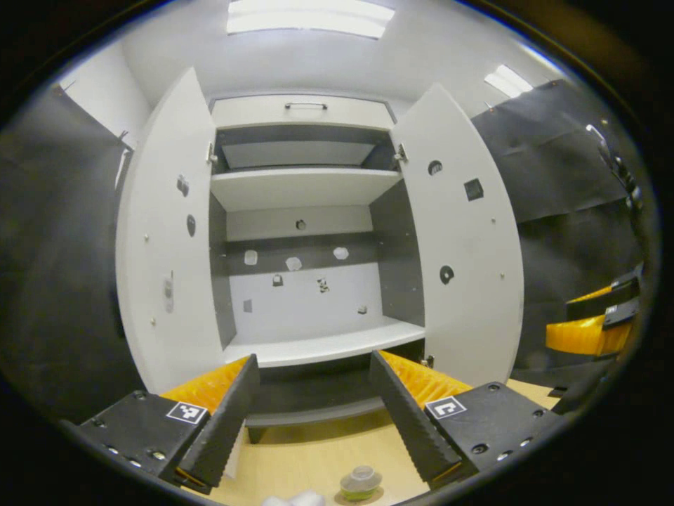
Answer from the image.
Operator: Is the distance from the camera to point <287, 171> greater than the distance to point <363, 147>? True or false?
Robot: False.
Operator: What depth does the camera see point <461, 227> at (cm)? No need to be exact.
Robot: 36 cm.
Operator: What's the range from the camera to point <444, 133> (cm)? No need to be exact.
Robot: 34 cm.
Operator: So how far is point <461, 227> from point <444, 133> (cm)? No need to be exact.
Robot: 21 cm.
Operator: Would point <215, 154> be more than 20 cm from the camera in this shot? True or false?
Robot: True.
